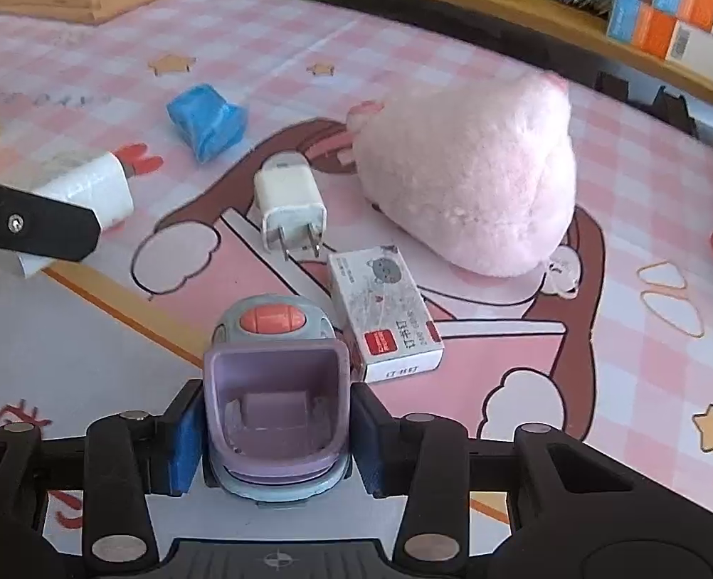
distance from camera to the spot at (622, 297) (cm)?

23.3cm

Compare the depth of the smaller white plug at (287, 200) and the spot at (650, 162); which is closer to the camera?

The smaller white plug at (287, 200)

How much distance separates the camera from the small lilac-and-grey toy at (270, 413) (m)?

0.122m

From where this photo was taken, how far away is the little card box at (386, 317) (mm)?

194mm

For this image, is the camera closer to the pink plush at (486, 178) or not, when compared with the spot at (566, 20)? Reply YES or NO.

YES

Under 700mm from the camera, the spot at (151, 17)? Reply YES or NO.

YES

